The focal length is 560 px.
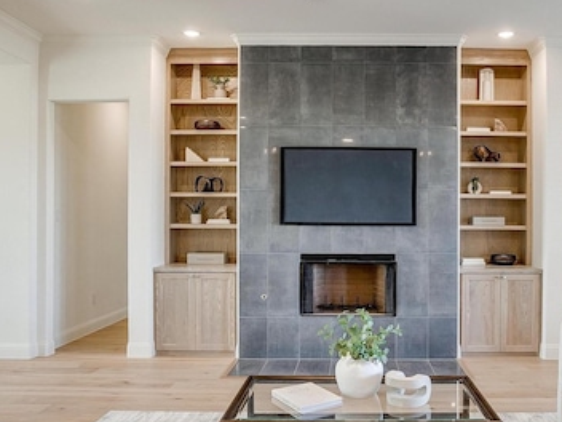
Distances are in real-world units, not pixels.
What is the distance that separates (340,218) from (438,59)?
65.4 inches

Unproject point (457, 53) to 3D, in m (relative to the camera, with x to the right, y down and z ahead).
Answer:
(1.59, -1.41, 4.91)

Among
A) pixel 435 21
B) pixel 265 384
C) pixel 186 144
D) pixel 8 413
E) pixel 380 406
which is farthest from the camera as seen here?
pixel 186 144

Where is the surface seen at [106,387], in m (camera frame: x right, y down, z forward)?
(-1.27, 1.31, 4.23)

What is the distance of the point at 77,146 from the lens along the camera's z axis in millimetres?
5894

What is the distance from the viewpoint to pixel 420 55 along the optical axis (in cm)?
492

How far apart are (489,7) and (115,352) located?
14.4ft

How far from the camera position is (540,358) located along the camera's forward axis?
469cm

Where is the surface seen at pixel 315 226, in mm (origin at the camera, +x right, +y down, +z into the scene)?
(321, 140, 5005)

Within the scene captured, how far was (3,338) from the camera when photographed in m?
5.18

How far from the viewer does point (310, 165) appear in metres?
4.98

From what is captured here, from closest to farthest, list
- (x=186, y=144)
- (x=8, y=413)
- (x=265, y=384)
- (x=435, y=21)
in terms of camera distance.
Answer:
(x=265, y=384) → (x=8, y=413) → (x=435, y=21) → (x=186, y=144)

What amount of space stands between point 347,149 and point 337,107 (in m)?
0.38

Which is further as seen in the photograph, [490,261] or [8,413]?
[490,261]

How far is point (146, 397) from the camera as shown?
3.96 meters

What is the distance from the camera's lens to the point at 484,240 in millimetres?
5381

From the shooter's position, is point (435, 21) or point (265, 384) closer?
point (265, 384)

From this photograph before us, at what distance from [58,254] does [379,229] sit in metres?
3.04

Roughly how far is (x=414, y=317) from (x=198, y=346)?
6.48 feet

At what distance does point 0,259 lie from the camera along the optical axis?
521 centimetres

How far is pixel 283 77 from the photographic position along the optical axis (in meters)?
5.04

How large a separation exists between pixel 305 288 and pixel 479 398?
267 cm
